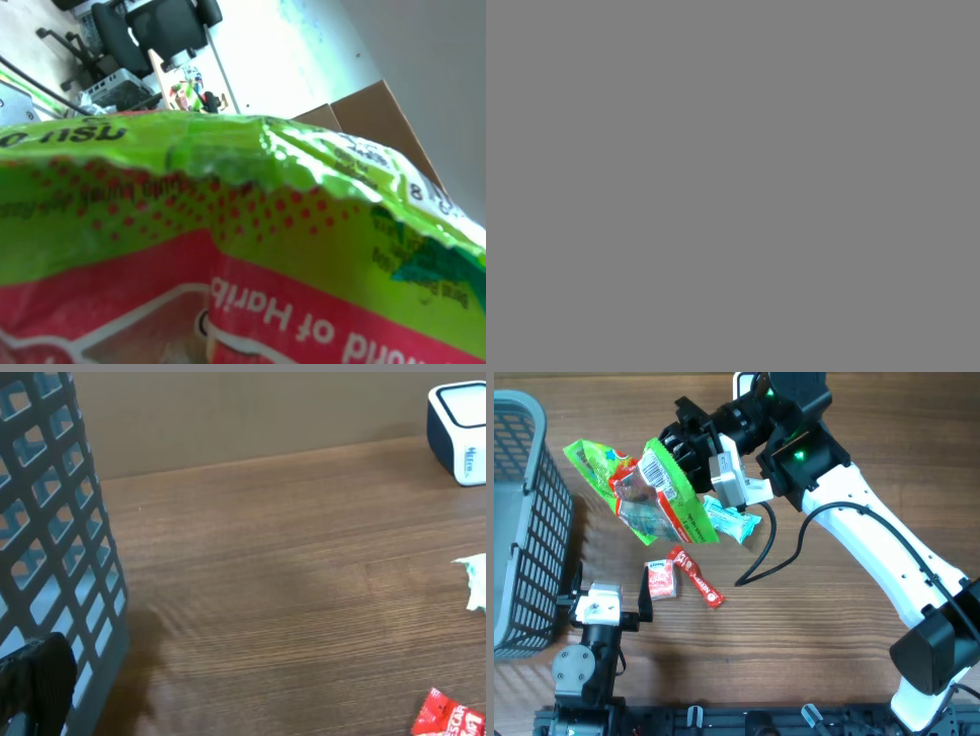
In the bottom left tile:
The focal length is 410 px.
> What is the remaining forward travel for the fingers to reach the white scanner box @ <480, 433>? Round it.
approx. 37 centimeters
> Which way is the white scanner box @ <480, 433>, left or right of the gripper jaws?
right
